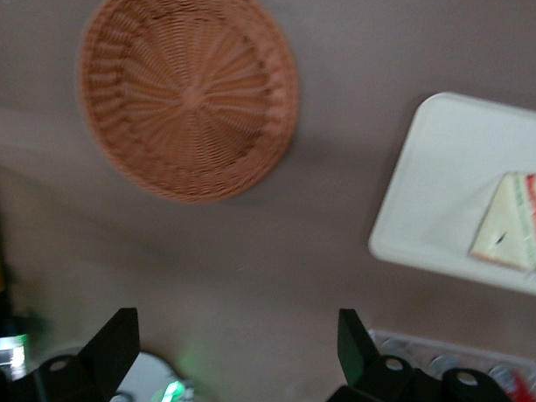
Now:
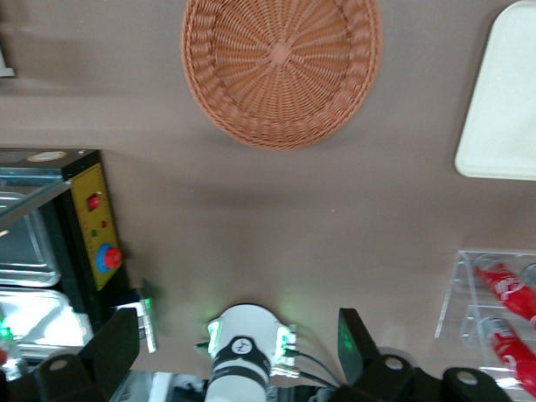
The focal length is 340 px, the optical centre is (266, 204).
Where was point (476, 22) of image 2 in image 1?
[401, 104]
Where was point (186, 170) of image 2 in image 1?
[85, 202]
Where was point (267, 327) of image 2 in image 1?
[155, 382]
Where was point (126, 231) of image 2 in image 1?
[14, 254]
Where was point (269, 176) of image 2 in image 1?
[174, 223]
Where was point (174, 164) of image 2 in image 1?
[72, 193]
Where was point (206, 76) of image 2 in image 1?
[108, 108]
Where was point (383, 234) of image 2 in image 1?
[291, 302]
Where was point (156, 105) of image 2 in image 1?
[57, 127]
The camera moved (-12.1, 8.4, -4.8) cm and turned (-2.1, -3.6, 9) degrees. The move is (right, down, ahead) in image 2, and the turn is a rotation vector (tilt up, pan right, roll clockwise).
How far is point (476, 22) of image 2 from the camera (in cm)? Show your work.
Match in image 1: (401, 104)
Lens distortion: small
With the camera's turn undone = (401, 104) rotated by (2.1, 3.6, -9) degrees = (409, 65)
Disparity in x = 409 − 476 = -67 px
Pixels from centre = 409 − 266 = 143 px
Depth = (focal length × move right − pixels from centre × move ahead) ÷ disparity = (340 × (-12.1) − 143 × (-4.8)) ÷ (-67) = (-4114 − (-686.4)) ÷ (-67) = -3427.6 ÷ (-67) = 51.2 cm
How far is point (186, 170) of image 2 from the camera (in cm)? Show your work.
Match in image 1: (85, 202)
Lens distortion: small
With the camera's turn undone = (85, 202) rotated by (2.1, 3.6, -9) degrees = (112, 216)
Disparity in x = 112 − 186 = -74 px
Pixels from centre = 112 − 266 = -154 px
Depth = (focal length × move right − pixels from centre × move ahead) ÷ disparity = (340 × (-12.1) − (-154) × (-4.8)) ÷ (-74) = (-4114 − 739.2) ÷ (-74) = -4853.2 ÷ (-74) = 65.6 cm
